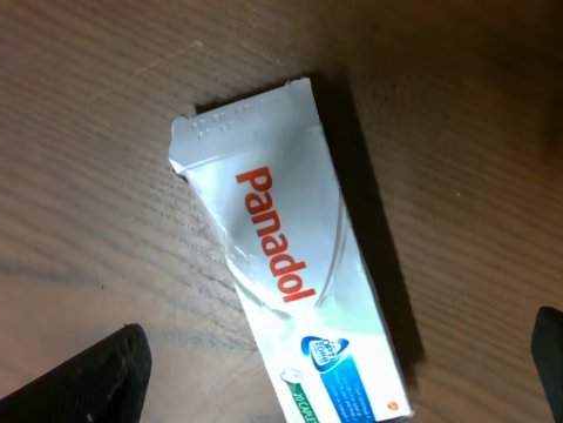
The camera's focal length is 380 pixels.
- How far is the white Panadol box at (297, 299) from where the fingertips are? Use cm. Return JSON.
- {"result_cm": 3.7}
